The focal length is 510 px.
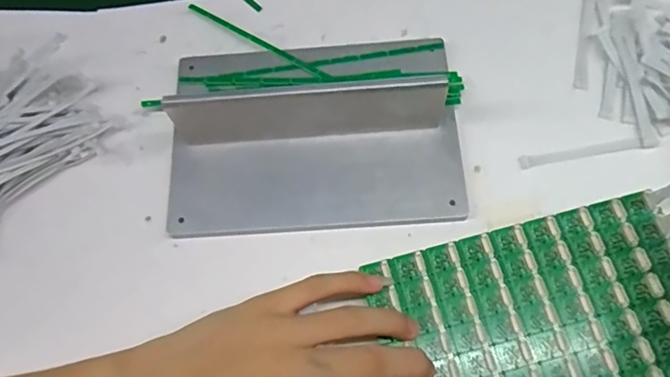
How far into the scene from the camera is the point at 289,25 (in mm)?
404

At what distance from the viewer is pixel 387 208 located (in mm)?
338

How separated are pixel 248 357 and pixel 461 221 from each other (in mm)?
163

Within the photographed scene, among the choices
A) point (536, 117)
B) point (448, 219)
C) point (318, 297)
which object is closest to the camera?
point (318, 297)

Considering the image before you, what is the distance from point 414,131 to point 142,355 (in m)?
0.219

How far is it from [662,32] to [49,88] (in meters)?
0.452

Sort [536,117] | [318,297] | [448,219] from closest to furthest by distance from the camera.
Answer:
[318,297] → [448,219] → [536,117]

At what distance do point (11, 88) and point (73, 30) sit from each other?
0.227 feet

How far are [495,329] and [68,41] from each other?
14.76 inches

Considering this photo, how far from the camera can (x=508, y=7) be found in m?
0.399

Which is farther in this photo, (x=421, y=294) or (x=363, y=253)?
(x=363, y=253)

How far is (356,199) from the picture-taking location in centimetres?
34.2

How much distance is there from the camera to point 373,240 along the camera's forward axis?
0.339m

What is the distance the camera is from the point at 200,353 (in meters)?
0.270

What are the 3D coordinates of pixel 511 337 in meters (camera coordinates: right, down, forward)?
(0.103, 0.087, 0.298)

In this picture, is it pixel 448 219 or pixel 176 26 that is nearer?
pixel 448 219

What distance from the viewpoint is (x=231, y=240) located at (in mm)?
339

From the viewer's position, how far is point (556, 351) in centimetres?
29.4

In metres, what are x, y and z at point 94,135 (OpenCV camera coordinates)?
(-0.172, -0.038, 0.365)

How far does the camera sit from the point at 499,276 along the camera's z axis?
1.015 ft

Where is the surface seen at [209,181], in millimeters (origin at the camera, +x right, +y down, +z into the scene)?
(-85, -5, 348)

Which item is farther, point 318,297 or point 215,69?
point 215,69

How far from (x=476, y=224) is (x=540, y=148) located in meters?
0.075
